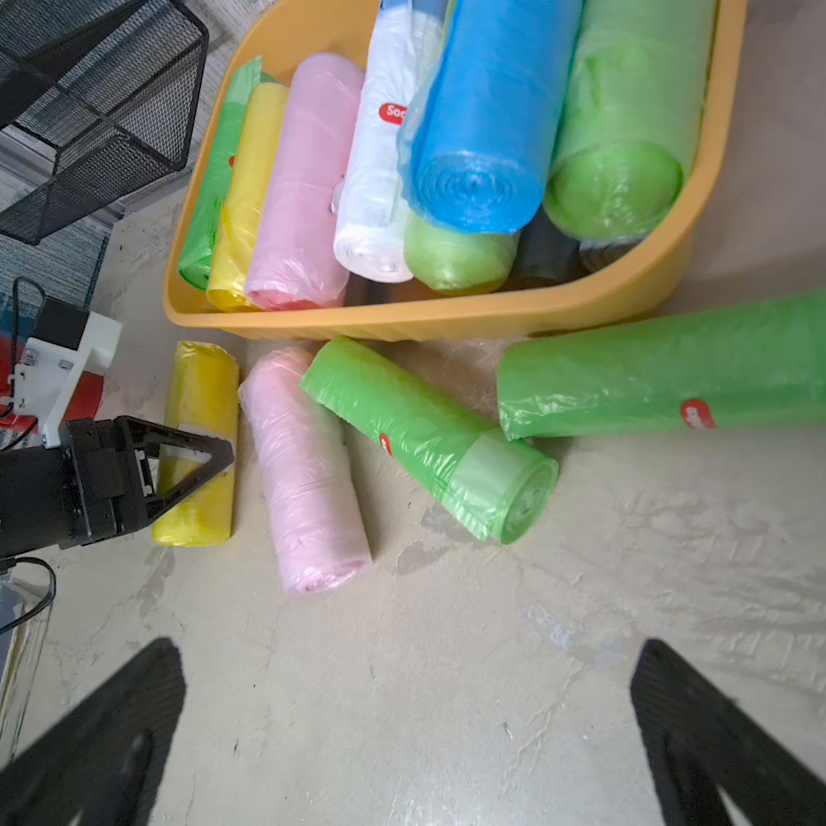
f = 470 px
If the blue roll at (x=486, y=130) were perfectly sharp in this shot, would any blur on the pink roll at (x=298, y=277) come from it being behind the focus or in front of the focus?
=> behind the focus
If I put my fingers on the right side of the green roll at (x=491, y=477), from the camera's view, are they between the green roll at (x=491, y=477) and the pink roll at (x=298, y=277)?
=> no
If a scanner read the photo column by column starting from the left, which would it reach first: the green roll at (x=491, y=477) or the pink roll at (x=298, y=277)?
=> the pink roll
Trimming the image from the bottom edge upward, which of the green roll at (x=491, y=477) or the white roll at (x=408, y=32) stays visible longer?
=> the white roll
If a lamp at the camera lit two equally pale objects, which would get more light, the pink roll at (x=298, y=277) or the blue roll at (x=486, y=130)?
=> the blue roll
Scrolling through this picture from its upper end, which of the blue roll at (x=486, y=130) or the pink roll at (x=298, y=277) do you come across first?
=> the blue roll
